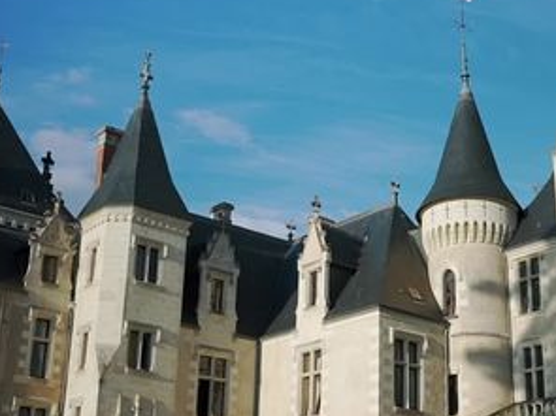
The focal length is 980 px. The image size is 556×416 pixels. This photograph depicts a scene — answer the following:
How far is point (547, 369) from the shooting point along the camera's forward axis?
30.1 meters

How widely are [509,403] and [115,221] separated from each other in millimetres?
14248

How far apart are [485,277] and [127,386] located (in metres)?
12.2

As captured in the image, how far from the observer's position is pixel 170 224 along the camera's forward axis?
34.1 m

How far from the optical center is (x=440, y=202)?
110ft

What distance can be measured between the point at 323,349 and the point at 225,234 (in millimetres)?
6565

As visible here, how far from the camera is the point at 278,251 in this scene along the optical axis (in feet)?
133

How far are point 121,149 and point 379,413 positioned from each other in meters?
13.5

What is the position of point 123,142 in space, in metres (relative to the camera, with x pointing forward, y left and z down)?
(35.94, 5.49, -2.34)

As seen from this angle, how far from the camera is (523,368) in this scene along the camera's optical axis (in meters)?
31.1

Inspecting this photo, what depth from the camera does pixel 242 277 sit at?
3757cm

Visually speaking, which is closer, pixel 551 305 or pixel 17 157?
pixel 551 305

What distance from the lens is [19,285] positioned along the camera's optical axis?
3451 centimetres

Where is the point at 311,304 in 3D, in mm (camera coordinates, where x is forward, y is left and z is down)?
(33878, -1172, 3325)

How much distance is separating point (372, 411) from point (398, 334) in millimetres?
2697

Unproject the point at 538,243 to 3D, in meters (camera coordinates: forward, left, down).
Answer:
(31.59, -8.52, 1.16)

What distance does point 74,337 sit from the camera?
32.9 m

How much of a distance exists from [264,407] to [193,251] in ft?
20.8

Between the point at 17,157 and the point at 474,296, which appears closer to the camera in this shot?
the point at 474,296

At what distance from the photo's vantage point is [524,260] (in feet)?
106

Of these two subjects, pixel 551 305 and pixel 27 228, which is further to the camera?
pixel 27 228
